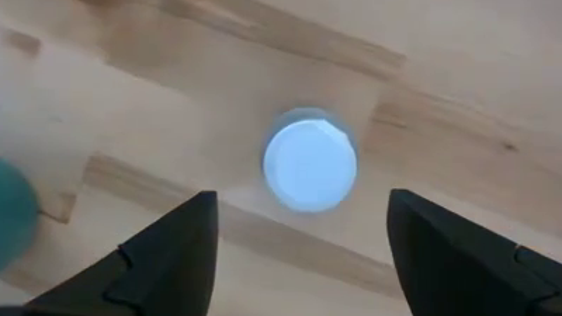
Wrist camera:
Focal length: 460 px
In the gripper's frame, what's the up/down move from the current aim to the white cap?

up by 0.4 centimetres

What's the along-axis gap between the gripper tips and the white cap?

2.4 centimetres

